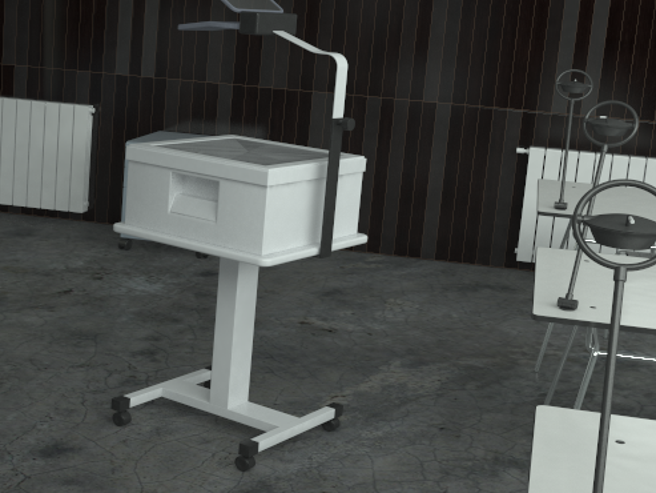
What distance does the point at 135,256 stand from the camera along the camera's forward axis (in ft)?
20.3

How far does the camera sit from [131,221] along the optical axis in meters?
3.69

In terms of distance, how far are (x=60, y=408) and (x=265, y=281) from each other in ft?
6.50

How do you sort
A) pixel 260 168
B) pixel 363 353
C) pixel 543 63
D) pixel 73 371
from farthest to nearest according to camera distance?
pixel 543 63 > pixel 363 353 > pixel 73 371 > pixel 260 168

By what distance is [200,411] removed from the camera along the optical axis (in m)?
4.07

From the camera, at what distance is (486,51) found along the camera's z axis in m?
6.27

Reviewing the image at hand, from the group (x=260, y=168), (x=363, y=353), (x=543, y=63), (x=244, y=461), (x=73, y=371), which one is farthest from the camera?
(x=543, y=63)

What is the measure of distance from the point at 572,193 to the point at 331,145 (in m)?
1.90

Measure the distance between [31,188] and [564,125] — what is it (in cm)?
306

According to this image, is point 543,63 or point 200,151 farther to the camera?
point 543,63

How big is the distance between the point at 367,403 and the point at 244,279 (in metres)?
0.79

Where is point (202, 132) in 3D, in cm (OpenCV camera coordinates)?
(-71, -65, 666)

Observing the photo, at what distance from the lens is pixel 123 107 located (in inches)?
264

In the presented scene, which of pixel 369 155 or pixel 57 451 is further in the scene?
pixel 369 155

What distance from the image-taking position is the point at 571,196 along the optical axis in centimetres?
501

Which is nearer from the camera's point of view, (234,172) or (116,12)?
(234,172)

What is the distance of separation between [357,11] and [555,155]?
1.32 meters

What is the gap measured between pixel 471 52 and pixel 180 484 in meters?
3.50

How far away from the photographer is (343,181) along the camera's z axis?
145 inches

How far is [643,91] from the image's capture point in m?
6.17

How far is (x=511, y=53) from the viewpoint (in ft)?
20.5

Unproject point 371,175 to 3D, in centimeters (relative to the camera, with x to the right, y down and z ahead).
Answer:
(24, -40, 654)

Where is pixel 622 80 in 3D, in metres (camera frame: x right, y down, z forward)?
(1.55, -0.87, 6.18)
